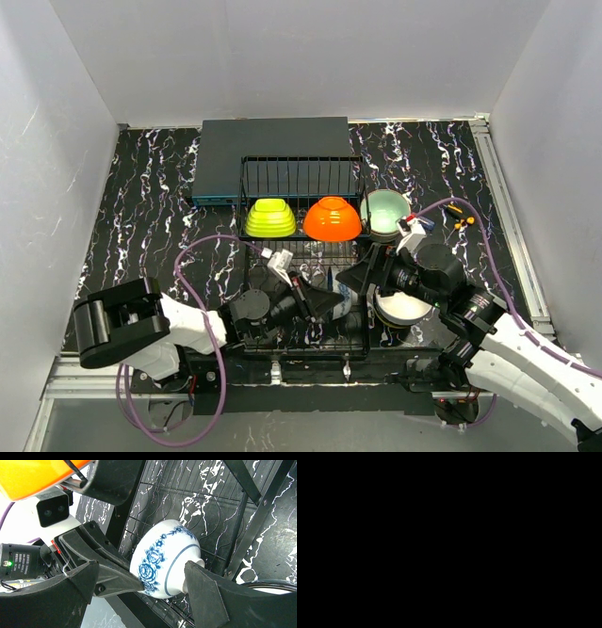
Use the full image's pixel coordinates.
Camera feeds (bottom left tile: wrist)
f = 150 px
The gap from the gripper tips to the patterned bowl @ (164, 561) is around 1.3 inches.
